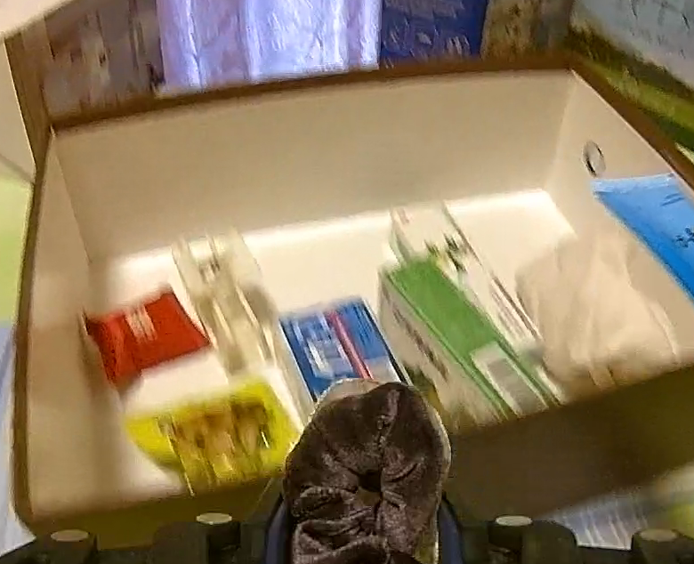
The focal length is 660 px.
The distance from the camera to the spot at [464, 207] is 48 cm.
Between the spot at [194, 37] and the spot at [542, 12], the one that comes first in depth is the spot at [542, 12].
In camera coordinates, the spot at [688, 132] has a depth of 55 cm.
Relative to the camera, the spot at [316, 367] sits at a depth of 33 cm.
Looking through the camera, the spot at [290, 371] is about 34 cm away.
